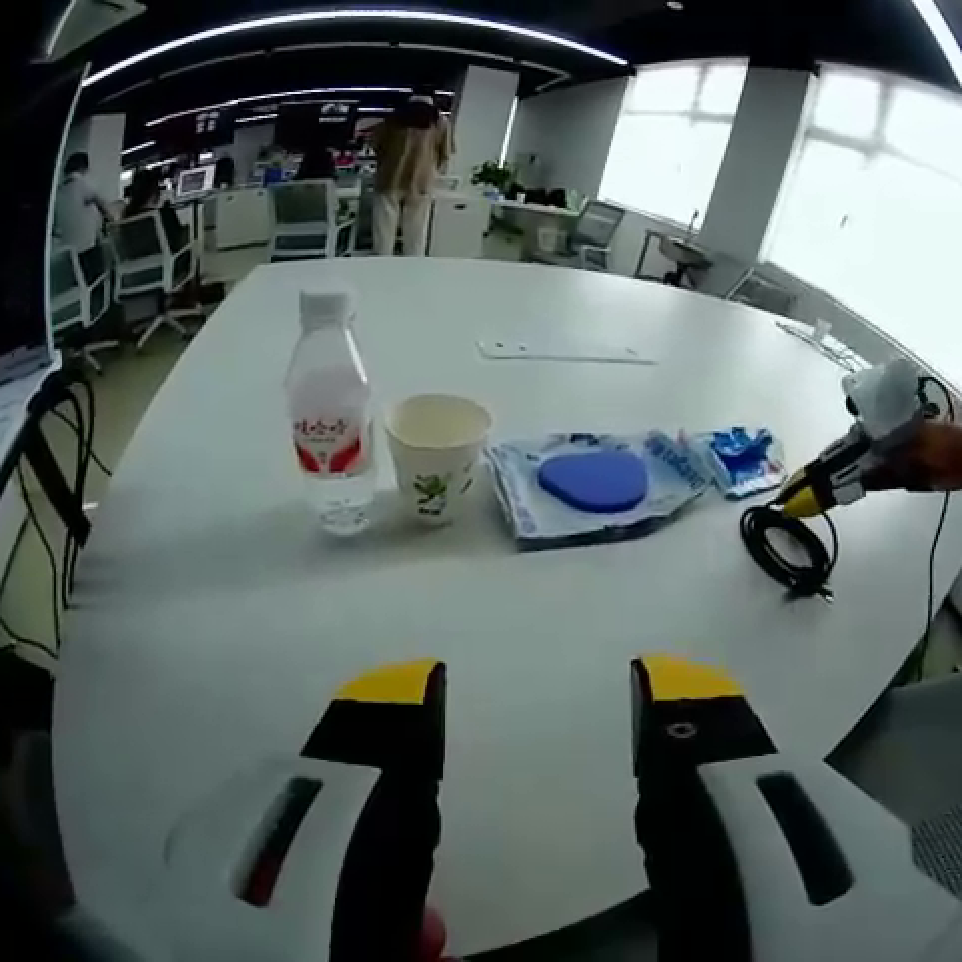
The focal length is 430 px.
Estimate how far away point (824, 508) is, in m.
0.34
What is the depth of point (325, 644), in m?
0.22
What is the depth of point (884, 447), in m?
0.29
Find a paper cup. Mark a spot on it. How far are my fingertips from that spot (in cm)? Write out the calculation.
Where the fingertips would meet: at (531, 641), depth ~ 12.4 cm
Paper cup: at (435, 431), depth ~ 30.7 cm
Forward = object depth - fingertip depth = 30.7 - 12.4 = 18.3 cm
Right of the fingertips ~ -7.4 cm
Down from the fingertips ~ -8.5 cm
Distance = sqrt(forward**2 + right**2 + down**2) = sqrt(18.3**2 + (-7.4)**2 + (-8.5)**2) = 21.5 cm
